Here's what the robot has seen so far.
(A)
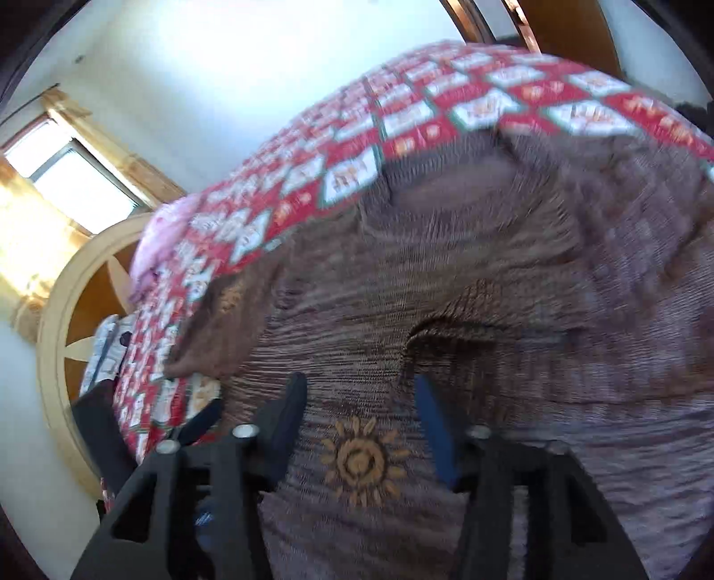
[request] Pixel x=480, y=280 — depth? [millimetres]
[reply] about 142 millimeters
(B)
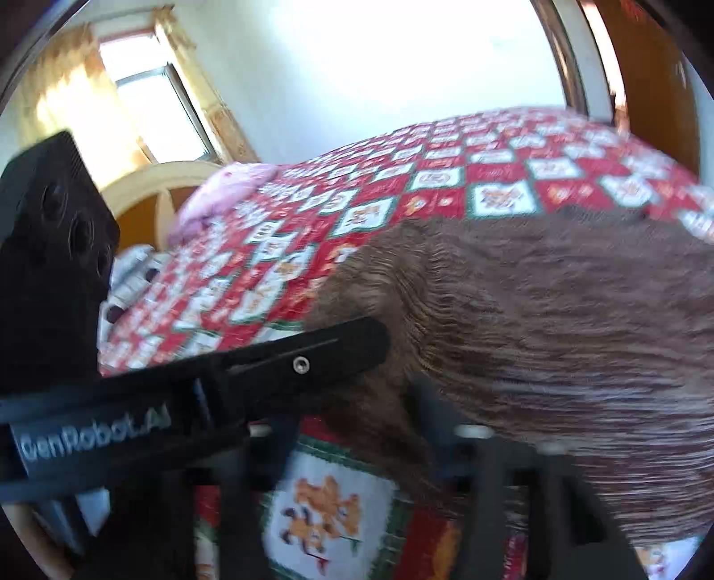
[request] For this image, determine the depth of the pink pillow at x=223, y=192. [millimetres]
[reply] about 1128 millimeters
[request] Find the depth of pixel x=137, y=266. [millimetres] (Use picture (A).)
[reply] about 1085 millimeters
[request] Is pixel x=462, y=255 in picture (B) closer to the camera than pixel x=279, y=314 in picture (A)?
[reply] yes
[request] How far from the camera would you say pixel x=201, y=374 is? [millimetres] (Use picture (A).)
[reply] about 287 millimeters
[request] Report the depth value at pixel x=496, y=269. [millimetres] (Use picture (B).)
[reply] about 188 millimeters
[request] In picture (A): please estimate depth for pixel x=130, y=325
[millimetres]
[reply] about 917 millimeters
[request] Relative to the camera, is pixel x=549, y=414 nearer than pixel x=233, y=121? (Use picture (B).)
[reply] yes
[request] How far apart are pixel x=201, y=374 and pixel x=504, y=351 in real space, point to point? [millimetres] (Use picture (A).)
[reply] about 317 millimeters
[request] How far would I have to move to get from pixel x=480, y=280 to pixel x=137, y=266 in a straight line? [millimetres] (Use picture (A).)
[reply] about 1571 millimeters
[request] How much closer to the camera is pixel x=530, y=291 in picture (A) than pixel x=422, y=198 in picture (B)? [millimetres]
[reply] 219 millimeters
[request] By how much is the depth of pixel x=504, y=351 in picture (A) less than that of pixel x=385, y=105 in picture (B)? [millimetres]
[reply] 1537 millimeters
